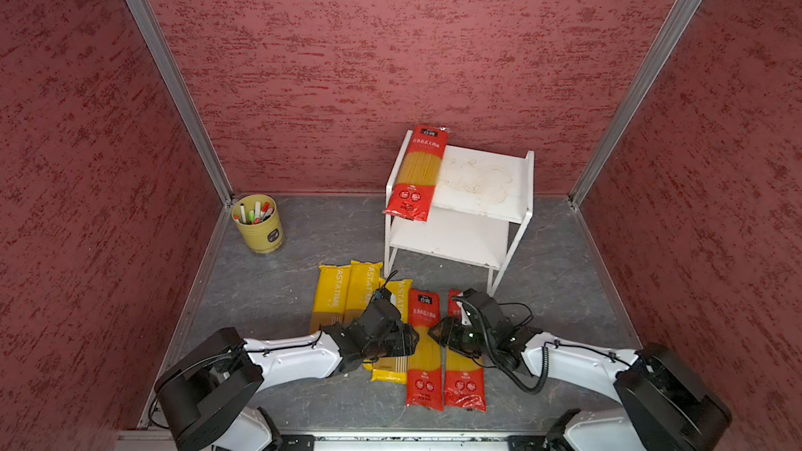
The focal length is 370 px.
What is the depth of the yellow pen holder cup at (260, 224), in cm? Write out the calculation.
True span ≈ 12.1 cm
Opposite edges: (240, 233), (279, 214)
Span in pixels = √((279 − 240)² + (233 − 214)²) = 43 px
Distance from the camera = focal length × true span / span in pixels = 370 × 12.1 / 43 = 104.1 cm
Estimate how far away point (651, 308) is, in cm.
92.7
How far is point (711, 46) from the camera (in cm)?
75.7
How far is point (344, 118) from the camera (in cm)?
103.7
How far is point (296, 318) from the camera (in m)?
0.954
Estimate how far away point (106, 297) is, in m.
0.735
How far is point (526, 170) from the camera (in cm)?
80.4
